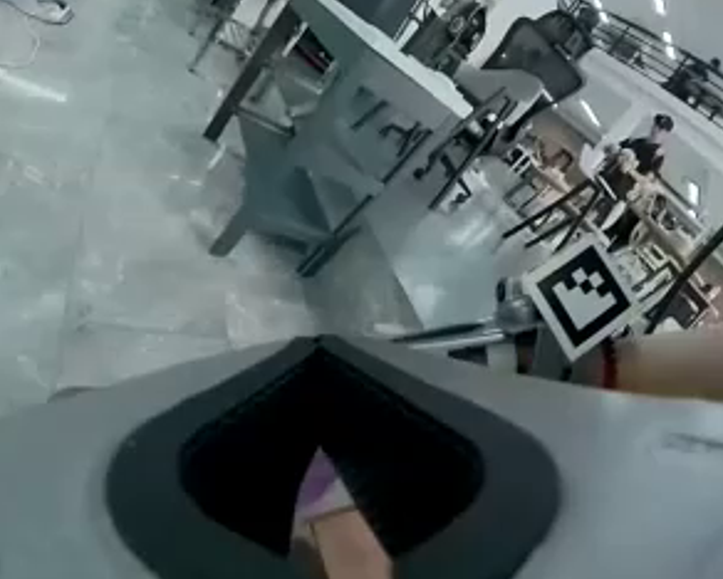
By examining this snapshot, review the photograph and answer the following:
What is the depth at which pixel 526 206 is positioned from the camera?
11.367 feet

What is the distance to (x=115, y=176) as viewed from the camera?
0.95 metres

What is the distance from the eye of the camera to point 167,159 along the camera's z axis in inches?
45.52

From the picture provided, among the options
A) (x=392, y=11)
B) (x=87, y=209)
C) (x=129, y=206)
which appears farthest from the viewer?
(x=392, y=11)

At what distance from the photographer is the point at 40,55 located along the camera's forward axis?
0.91 metres

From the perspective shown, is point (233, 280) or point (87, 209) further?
point (233, 280)

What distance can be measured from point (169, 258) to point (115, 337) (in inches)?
11.51

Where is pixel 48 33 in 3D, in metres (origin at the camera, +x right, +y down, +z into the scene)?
(-1.333, -0.977, 0.972)

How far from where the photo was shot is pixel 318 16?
0.86 meters

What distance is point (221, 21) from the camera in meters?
1.47

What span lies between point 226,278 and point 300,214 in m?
0.32

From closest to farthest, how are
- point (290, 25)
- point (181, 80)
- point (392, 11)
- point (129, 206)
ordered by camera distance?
point (129, 206) < point (290, 25) < point (181, 80) < point (392, 11)

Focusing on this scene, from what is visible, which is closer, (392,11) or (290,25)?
(290,25)

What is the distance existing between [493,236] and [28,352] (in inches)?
86.85

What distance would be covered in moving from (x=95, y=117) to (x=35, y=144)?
0.29m

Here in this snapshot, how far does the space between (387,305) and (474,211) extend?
1.44 m

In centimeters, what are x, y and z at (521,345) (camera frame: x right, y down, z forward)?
(11.4, 4.4, 27.5)

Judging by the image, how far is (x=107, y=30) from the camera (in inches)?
50.39

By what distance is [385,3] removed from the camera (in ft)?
6.28

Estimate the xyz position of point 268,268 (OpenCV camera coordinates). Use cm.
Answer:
(-30.4, -6.1, 122.8)

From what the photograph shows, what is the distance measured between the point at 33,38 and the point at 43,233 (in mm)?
1018

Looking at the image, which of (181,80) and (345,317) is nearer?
(345,317)

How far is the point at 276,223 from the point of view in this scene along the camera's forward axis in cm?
106.8
